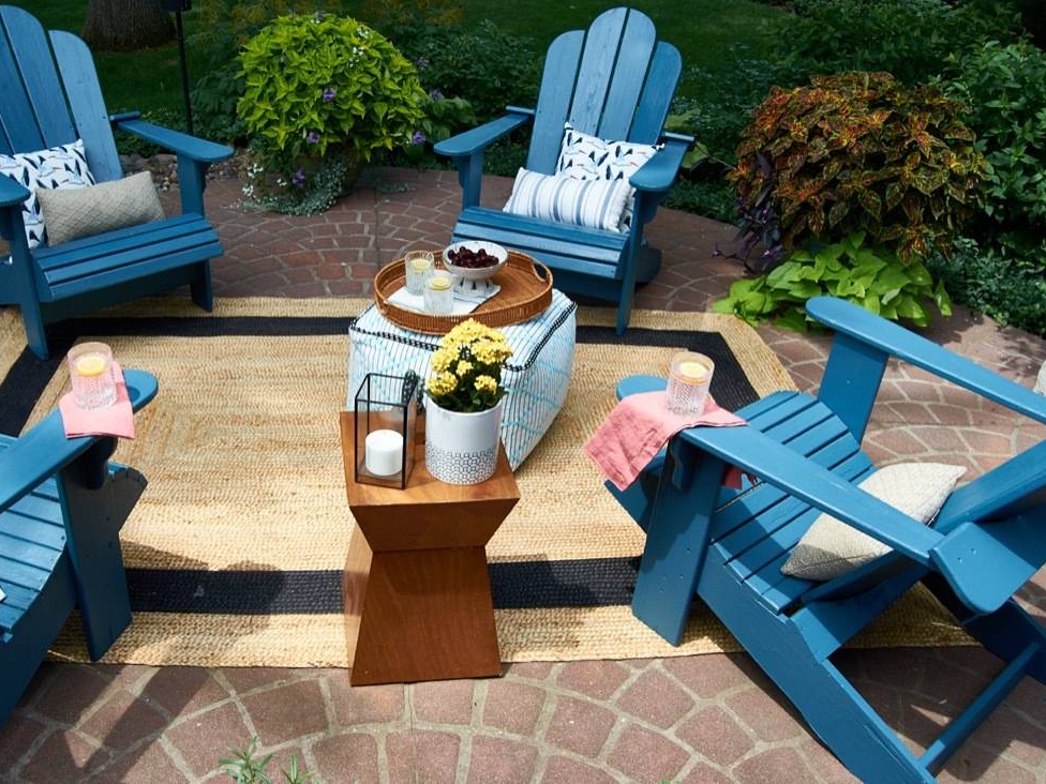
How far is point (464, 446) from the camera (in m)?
2.09
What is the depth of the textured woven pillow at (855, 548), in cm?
208.0
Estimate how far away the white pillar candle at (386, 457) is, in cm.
208.6
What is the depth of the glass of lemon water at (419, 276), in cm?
312.7
